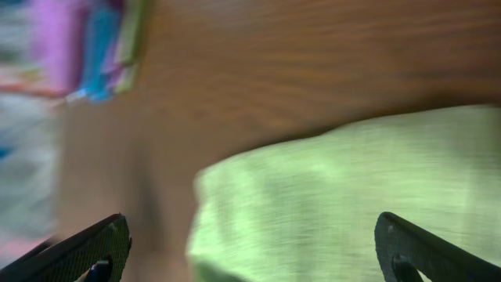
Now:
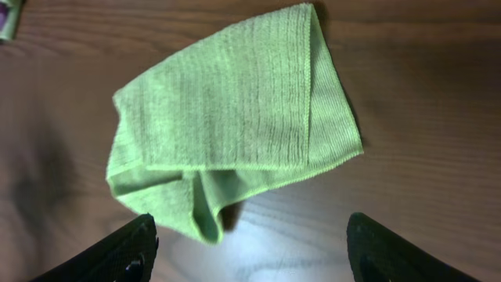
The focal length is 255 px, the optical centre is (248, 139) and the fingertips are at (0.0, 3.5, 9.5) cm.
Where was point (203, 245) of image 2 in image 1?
out of view
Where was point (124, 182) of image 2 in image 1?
[204, 263]
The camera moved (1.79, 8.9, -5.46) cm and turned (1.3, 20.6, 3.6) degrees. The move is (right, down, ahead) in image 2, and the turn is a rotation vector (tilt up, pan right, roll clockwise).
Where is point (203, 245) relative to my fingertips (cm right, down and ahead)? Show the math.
Same point in image 1: out of view, so can't triangulate
Estimated depth ≈ 26.8 cm
Right of the camera = (x - centre x) * depth / focal length = (203 - 248) * 26.8 / 255 = -4.7 cm
Down from the camera = (y - centre y) * depth / focal length = (245 - 139) * 26.8 / 255 = 11.1 cm
From the fingertips = (right, down, depth) - fingertips = (-4.7, 11.1, 26.8) - (0.0, 3.5, 9.5) = (-4.7, 7.6, 17.3) cm
Between the fingers? no
